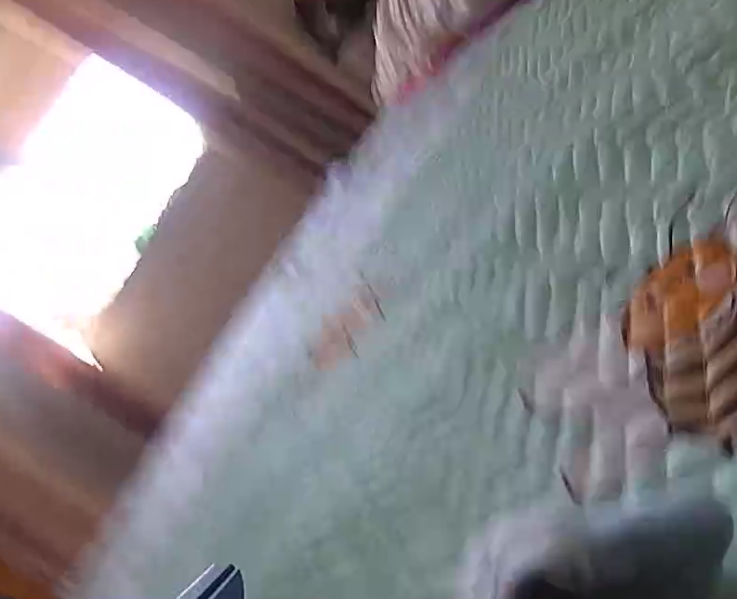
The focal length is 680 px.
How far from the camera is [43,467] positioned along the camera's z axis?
2.135 m

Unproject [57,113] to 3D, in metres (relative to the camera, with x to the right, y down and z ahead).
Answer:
(-1.307, -0.829, 2.679)

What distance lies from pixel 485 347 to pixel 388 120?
4.103 ft

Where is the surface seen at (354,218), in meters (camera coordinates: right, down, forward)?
(-0.021, -0.120, 1.028)

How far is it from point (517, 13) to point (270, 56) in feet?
4.891

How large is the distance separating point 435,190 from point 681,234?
0.426 meters

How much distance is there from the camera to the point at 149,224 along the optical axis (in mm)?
2403

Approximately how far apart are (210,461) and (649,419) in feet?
2.514

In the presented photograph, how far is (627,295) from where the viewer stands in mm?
255

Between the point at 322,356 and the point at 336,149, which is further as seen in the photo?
the point at 336,149

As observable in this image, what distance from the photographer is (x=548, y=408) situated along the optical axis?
0.840 feet

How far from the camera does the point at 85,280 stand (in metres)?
2.415

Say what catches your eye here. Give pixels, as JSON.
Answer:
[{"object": "bright window", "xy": [8, 179]}]

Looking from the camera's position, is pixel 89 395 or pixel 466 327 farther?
pixel 89 395

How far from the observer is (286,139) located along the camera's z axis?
231.5cm

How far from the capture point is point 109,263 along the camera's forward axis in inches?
95.73

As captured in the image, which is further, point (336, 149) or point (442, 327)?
point (336, 149)

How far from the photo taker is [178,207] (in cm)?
235.5
